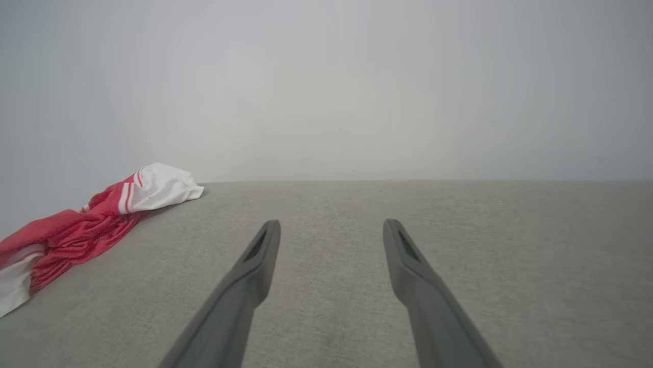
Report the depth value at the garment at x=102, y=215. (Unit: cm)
37.2 cm
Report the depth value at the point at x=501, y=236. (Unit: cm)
21.9 cm
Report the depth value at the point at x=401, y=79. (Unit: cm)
40.4 cm
